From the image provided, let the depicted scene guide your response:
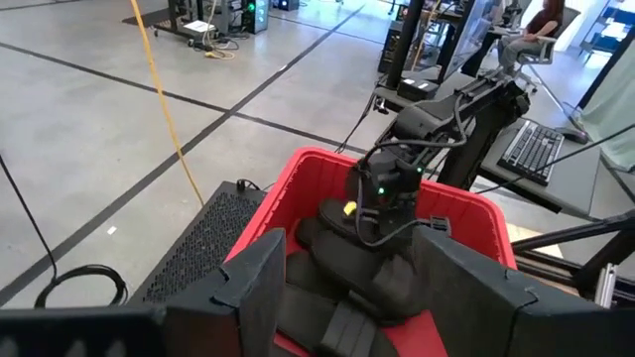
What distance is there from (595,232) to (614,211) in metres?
2.864

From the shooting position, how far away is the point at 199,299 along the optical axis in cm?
6.1

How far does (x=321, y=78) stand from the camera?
12.824 ft

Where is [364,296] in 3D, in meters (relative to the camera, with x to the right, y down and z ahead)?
(0.078, 0.200, 0.563)

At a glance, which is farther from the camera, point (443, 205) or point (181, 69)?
point (181, 69)

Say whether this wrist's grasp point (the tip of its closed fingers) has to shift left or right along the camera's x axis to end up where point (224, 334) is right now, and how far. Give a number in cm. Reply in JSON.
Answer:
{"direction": "left", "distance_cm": 2.6}

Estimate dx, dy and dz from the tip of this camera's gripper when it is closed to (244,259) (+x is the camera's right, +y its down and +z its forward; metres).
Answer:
(-0.029, 0.000, -0.030)

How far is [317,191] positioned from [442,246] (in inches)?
25.03

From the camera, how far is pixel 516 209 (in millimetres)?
2368

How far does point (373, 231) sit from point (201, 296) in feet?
1.595

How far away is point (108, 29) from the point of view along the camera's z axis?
4229 mm

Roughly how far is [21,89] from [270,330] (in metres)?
3.803

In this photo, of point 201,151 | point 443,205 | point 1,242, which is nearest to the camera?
point 443,205

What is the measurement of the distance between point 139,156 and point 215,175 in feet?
1.890

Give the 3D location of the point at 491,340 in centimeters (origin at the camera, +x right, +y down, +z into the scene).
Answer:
(3.6, 3.3, 6.6)

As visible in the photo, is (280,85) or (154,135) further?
(280,85)

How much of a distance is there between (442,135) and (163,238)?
67.33 inches

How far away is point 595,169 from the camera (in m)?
1.146

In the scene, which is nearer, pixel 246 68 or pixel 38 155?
pixel 38 155

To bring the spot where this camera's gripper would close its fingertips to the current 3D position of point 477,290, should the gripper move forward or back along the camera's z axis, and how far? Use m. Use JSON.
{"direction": "back", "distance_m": 0.039}

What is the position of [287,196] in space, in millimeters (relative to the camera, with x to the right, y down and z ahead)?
(-63, 28, 618)

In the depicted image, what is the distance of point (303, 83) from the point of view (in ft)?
12.223

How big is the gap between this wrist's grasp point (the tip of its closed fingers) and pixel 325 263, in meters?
0.490

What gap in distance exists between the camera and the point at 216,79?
350.3 cm

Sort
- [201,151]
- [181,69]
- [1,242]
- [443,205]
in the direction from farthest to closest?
[181,69]
[201,151]
[1,242]
[443,205]

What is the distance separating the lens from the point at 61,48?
3528mm

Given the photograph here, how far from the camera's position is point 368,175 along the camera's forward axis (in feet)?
1.516
